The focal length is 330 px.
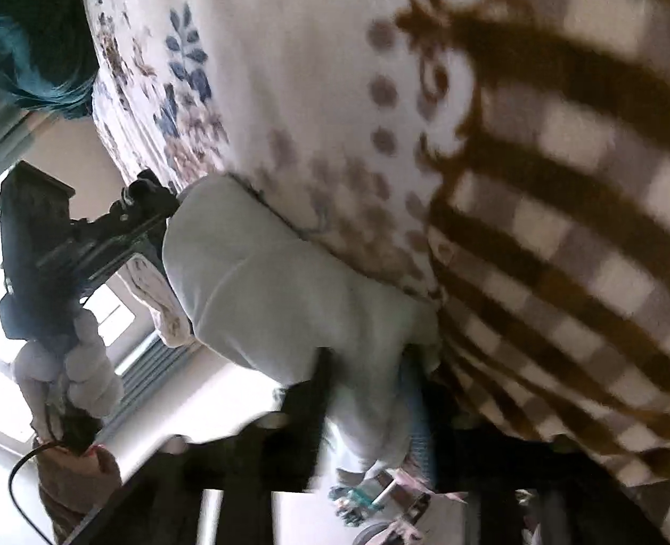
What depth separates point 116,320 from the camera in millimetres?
2849

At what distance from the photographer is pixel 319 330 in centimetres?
15.9

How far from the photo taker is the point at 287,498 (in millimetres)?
1902

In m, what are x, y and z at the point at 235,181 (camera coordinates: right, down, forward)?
(-0.071, -0.064, 0.224)

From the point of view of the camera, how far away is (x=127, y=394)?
283.2 cm

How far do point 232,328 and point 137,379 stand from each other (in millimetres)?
3589

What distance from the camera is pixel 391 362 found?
5.62 inches

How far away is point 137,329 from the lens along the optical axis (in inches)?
117.40

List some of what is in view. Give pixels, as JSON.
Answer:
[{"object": "pale pants", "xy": [263, 284]}]

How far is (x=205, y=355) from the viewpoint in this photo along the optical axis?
353.6cm

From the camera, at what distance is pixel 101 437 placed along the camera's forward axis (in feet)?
8.28

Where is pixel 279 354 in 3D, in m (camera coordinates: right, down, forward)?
(-0.029, 0.041, 0.164)
